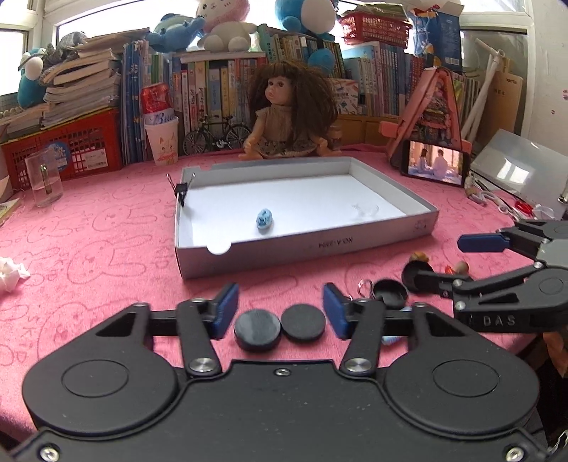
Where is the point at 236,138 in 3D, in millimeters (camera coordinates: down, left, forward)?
(-209, 113, 616)

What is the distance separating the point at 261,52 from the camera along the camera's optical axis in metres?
0.544

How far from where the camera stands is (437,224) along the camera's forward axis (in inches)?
13.13

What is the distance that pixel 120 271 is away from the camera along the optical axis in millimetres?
230

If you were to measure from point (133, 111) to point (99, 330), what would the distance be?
60.4 centimetres

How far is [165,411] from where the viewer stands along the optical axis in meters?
0.042

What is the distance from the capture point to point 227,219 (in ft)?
1.051

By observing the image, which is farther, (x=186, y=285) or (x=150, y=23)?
(x=150, y=23)

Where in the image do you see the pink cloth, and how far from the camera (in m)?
(89, 249), 0.256 m

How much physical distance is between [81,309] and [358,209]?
35.2cm

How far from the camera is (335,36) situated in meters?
0.661

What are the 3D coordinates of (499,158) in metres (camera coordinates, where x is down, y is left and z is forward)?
(-0.184, -0.604, 0.536)

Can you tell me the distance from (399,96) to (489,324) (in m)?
0.782

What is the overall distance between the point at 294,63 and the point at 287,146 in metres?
0.188

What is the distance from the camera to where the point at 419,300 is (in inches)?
8.29

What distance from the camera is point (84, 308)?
18.0cm

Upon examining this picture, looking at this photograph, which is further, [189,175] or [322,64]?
[322,64]

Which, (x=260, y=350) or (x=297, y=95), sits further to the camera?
(x=297, y=95)
